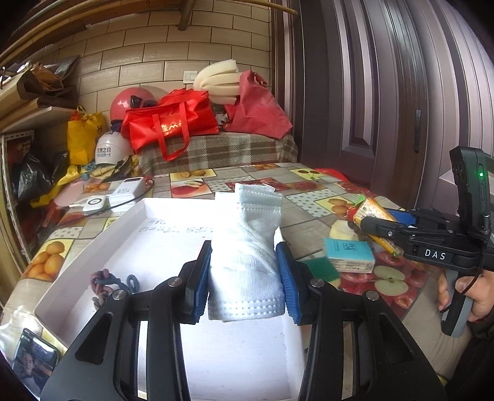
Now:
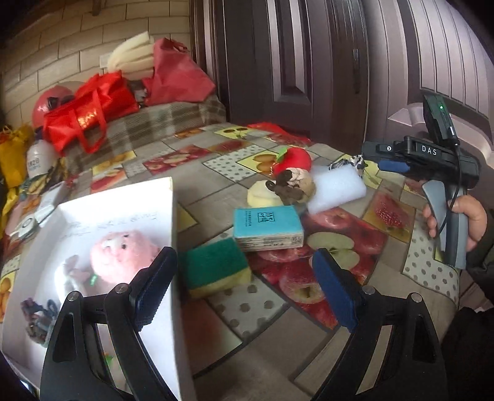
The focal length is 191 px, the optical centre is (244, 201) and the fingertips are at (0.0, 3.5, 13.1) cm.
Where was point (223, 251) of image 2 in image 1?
[321, 265]
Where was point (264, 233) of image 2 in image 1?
[348, 257]
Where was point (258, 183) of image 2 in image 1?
[339, 221]
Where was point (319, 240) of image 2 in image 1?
[381, 271]
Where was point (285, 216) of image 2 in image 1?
[362, 248]
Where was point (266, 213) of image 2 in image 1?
[349, 244]
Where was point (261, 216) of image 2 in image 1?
[346, 245]
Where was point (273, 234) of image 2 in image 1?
[354, 259]
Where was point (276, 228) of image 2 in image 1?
[356, 255]
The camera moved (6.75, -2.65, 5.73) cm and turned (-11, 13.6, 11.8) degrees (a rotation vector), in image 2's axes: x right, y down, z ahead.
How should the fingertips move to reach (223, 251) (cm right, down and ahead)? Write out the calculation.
Same point in image 1: (321, 265)
Lens distortion: too large to triangulate
Depth: about 17.0 cm
Right of the camera = (x - centre x) * depth / focal length = (223 - 244) * 17.0 / 191 = -1.9 cm
Down from the camera = (y - centre y) * depth / focal length = (251 - 201) * 17.0 / 191 = 4.5 cm
From the fingertips = (right, down, depth) - fingertips = (-1.9, 4.5, 17.0) - (0.0, 3.5, 13.1) = (-1.9, 1.0, 3.9) cm
Between the fingers? no
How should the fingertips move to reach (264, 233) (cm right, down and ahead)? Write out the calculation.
Same point in image 1: (348, 257)
Lens distortion: too large to triangulate
Depth: about 18.7 cm
Right of the camera = (x - centre x) * depth / focal length = (264 - 244) * 18.7 / 191 = 2.0 cm
Down from the camera = (y - centre y) * depth / focal length = (233 - 201) * 18.7 / 191 = 3.1 cm
From the fingertips = (right, down, depth) - fingertips = (2.0, 3.1, 18.7) - (0.0, 3.5, 13.1) = (2.0, -0.4, 5.6) cm
Between the fingers? no
